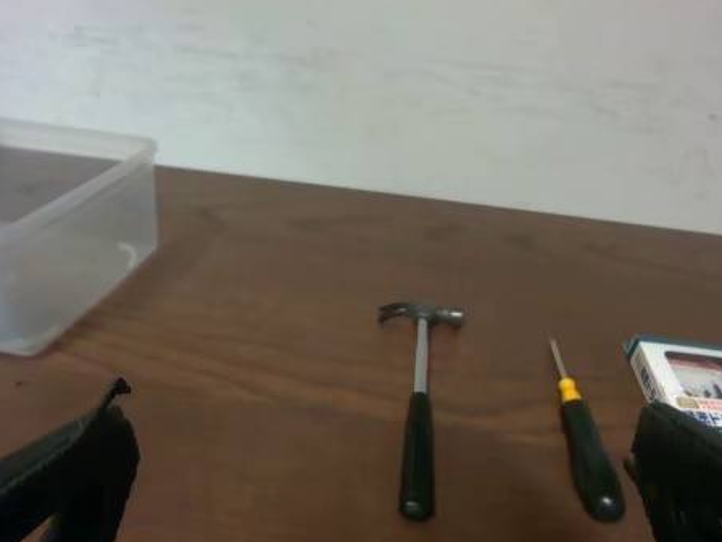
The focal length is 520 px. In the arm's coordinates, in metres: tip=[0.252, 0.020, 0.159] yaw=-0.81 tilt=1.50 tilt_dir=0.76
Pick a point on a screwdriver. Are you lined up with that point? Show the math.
Screwdriver: at (597, 479)
Spot straight below the gripper: below the image
Offset right in the image ≈ 0.126 m
Offset up in the image ≈ 0.125 m
Image right, in the arm's axes = (cos(yaw), sin(yaw)) = (cos(-0.81), sin(-0.81)) = (0.689, -0.724)
Image up, in the arm's axes = (-sin(yaw), cos(yaw)) = (0.724, 0.689)
Move = offset right × image right + offset up × image up = 0.126 × (0.689, -0.724) + 0.125 × (0.724, 0.689) = (0.177, -0.005) m
Target = tip + move = (0.252, 0.020) + (0.177, -0.005) = (0.429, 0.015) m
Distance to move = √(0.177² + (-0.005)²) = 0.177 m
Lined up (within 0.02 m)? 0.177 ≥ 0.02, so no
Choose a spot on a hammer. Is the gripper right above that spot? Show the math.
Hammer: at (427, 313)
Spot straight below the gripper: below the image
Offset right in the image ≈ 0.045 m
Offset up in the image ≈ 0.273 m
Image right, in the arm's axes = (cos(yaw), sin(yaw)) = (cos(-0.81), sin(-0.81)) = (0.689, -0.724)
Image up, in the arm's axes = (-sin(yaw), cos(yaw)) = (0.724, 0.689)
Move = offset right × image right + offset up × image up = 0.045 × (0.689, -0.724) + 0.273 × (0.724, 0.689) = (0.229, 0.156) m
Target = tip + move = (0.252, 0.020) + (0.229, 0.156) = (0.481, 0.176) m
Distance to move = √(0.229² + 0.156²) = 0.277 m
Lined up (within 0.02 m)? 0.277 ≥ 0.02, so no
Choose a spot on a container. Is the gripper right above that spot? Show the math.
Container: at (8, 258)
Spot straight below the gripper: below the image
Offset right in the image ≈ -0.211 m
Offset up in the image ≈ 0.196 m
Image right, in the arm's axes = (cos(yaw), sin(yaw)) = (cos(-0.81), sin(-0.81)) = (0.689, -0.724)
Image up, in the arm's axes = (-sin(yaw), cos(yaw)) = (0.724, 0.689)
Move = offset right × image right + offset up × image up = -0.211 × (0.689, -0.724) + 0.196 × (0.724, 0.689) = (-0.003, 0.288) m
Target = tip + move = (0.252, 0.020) + (-0.003, 0.288) = (0.249, 0.308) m
Distance to move = √((-0.003)² + 0.288²) = 0.288 m
Lined up (within 0.02 m)? 0.288 ≥ 0.02, so no
